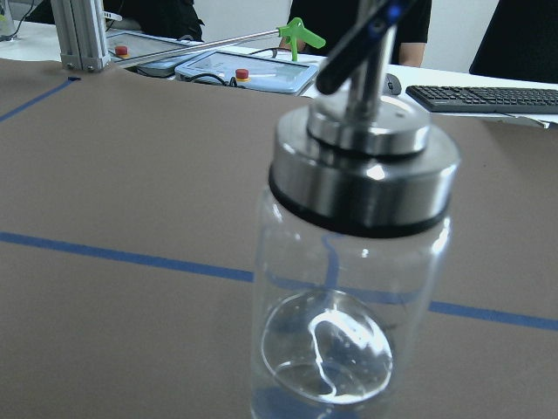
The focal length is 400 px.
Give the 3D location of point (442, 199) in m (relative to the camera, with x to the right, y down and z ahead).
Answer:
(0.042, -0.002, 0.105)

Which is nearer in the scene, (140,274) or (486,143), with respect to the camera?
(140,274)

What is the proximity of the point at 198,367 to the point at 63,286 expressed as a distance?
11.4 cm

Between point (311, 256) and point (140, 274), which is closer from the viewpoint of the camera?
point (311, 256)

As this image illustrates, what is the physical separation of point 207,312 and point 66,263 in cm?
11.4

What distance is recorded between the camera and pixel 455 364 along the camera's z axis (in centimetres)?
24.8

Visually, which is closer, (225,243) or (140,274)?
(140,274)

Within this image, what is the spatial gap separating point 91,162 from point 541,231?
0.444 metres

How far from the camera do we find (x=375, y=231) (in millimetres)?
101

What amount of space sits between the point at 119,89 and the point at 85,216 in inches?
12.17

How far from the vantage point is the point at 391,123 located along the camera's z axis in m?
0.101

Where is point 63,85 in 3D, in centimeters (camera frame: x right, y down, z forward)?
(-30.9, -17.5, 57.4)

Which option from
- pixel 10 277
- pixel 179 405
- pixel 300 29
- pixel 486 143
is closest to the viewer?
pixel 179 405

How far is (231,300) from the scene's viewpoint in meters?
0.275

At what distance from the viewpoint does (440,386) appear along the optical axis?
0.235 metres

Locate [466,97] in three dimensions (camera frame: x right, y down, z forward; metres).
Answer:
(0.446, -0.264, 0.961)

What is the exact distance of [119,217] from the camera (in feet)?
1.117

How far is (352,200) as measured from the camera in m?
0.097

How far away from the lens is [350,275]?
0.111m

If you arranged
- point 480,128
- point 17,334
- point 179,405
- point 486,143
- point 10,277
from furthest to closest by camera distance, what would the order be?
point 480,128 → point 486,143 → point 10,277 → point 17,334 → point 179,405

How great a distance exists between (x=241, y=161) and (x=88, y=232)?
0.176 m

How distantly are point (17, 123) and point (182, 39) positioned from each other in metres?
0.853

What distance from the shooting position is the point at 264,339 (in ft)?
0.462
